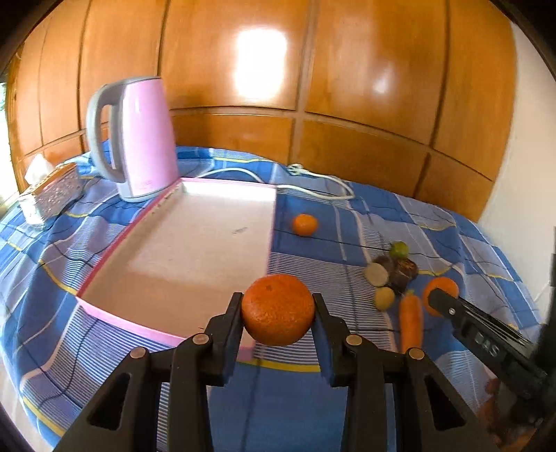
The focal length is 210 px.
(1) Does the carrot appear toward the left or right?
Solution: right
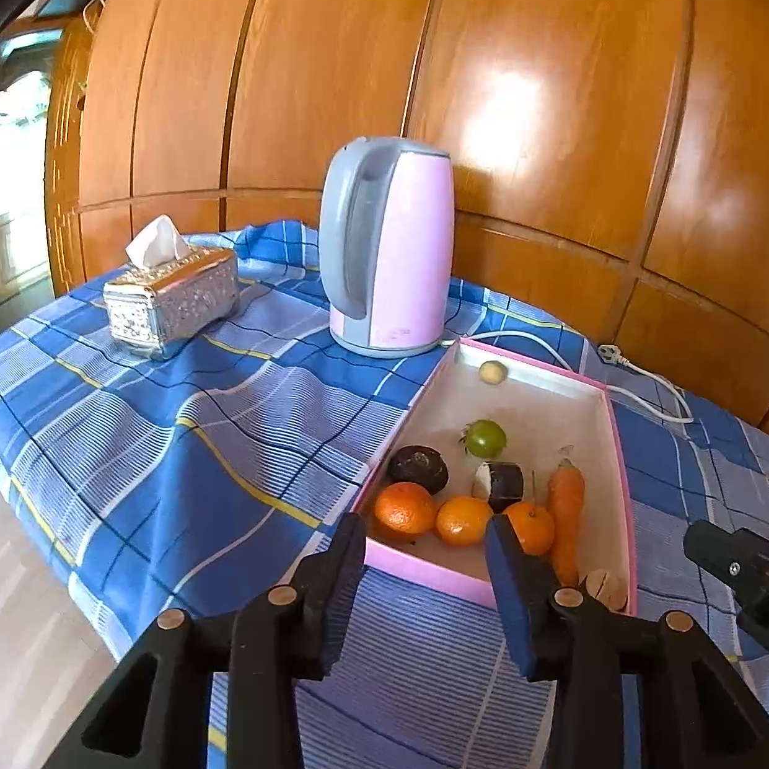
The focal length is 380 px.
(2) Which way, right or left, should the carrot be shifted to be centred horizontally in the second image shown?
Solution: left
